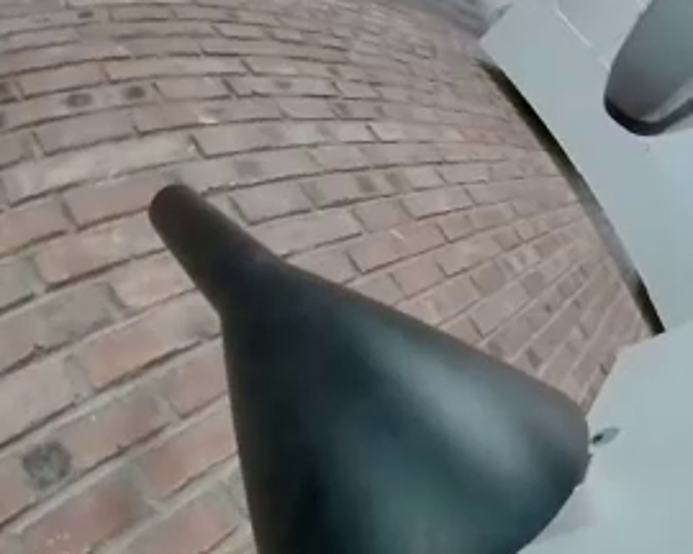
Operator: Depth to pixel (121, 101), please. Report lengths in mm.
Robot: Pixel (121, 101) is at a depth of 504 mm.
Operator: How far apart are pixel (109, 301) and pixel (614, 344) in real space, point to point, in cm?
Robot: In the real scene, pixel (109, 301) and pixel (614, 344) are separated by 121.2 cm, point to point.
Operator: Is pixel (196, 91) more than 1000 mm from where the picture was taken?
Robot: No.
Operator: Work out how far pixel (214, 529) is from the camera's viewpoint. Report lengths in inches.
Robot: The camera is separated from pixel (214, 529) by 11.3 in.
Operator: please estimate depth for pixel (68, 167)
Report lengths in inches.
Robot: Relative to the camera, pixel (68, 167) sits at a depth of 16.2 in.
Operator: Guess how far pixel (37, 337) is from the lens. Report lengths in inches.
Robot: In this image, the depth of pixel (37, 337) is roughly 12.0 in.
